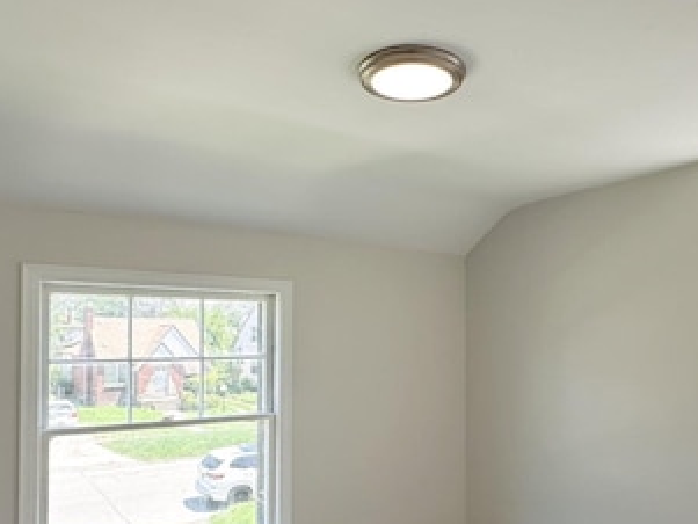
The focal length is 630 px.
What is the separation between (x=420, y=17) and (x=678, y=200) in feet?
5.90

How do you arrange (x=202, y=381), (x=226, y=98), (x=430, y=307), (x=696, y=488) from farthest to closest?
(x=430, y=307) > (x=202, y=381) > (x=696, y=488) > (x=226, y=98)

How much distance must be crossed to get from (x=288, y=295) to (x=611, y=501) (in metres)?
1.96

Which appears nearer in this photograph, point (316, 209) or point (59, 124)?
point (59, 124)

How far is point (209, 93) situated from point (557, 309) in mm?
2141

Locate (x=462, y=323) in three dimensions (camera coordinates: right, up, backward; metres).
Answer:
(0.75, -0.41, -4.02)

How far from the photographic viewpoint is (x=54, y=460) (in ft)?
9.22

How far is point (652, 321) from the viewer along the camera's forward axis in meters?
2.88

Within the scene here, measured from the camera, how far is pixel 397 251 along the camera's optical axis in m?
3.80

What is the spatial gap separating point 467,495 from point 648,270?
187 cm

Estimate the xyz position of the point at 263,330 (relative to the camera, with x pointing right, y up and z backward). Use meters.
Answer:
(-0.44, -0.38, -3.41)

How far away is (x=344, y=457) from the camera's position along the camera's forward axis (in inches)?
138

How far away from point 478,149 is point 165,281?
61.3 inches

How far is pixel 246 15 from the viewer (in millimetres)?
1659

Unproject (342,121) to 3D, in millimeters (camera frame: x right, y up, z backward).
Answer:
(-11, 504, -2420)

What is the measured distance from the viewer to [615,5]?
5.06 ft

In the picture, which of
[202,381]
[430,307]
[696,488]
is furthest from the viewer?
[430,307]

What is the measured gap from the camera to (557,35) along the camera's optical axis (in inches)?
67.2

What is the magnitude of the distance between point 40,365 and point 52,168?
83 centimetres

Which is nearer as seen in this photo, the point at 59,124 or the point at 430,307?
the point at 59,124

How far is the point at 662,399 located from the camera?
2.81 meters

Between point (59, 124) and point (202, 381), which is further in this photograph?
point (202, 381)

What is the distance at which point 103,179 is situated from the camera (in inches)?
108
